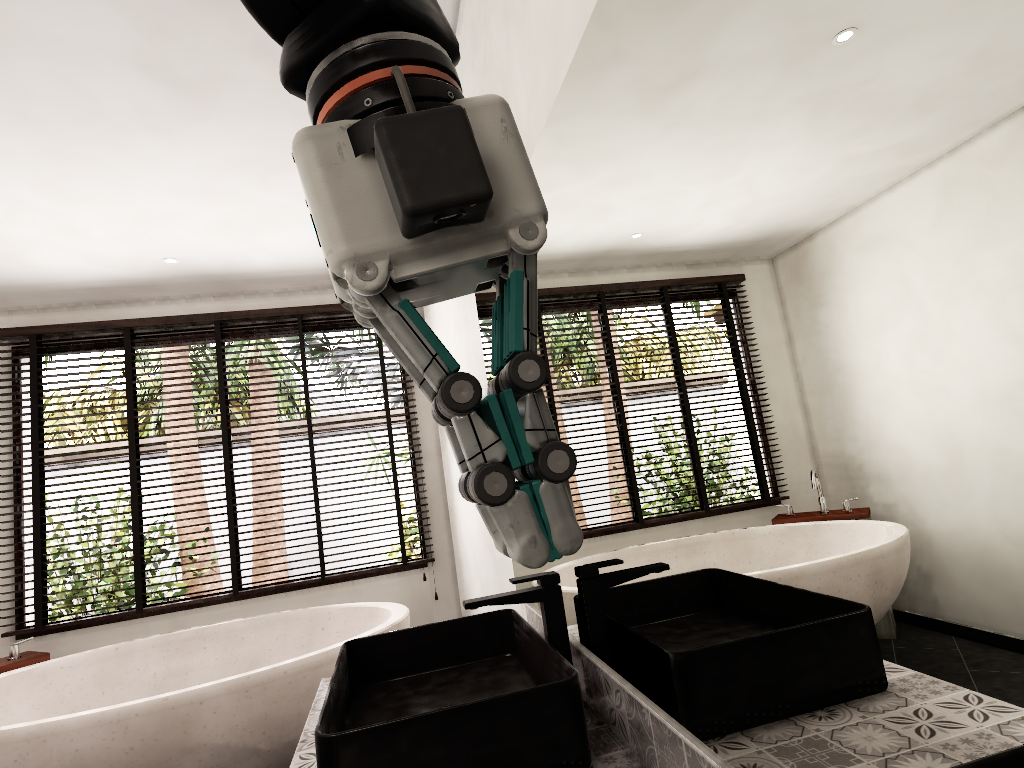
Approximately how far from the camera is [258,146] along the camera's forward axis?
7.074ft

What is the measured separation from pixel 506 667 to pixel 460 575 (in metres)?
2.12

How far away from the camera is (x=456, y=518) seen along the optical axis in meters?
3.24

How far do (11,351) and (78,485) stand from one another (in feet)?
12.22

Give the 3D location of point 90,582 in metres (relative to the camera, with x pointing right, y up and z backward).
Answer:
(-3.481, -1.639, -4.761)

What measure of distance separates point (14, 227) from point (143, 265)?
580mm

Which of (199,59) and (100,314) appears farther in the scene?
(100,314)

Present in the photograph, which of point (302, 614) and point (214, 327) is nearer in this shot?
point (302, 614)

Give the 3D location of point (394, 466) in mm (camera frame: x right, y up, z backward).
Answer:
(-722, -507, -3541)

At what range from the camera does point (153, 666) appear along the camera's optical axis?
116.11 inches

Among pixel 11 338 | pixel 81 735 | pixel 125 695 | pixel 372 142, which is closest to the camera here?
pixel 372 142

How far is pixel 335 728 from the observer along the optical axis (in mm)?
997

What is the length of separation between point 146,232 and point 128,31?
1299 millimetres

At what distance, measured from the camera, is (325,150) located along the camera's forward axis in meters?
0.20

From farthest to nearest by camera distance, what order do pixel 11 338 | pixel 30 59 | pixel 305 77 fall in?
pixel 11 338, pixel 30 59, pixel 305 77

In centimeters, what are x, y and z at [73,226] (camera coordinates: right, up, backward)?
(-192.1, 69.0, -252.6)

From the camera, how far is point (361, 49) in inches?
8.27

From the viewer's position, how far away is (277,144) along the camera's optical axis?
216.1 cm

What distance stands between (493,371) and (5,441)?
4.10 meters

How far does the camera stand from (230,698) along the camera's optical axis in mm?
2009

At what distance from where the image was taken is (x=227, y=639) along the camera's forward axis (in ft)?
10.10

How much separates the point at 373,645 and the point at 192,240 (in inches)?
91.58
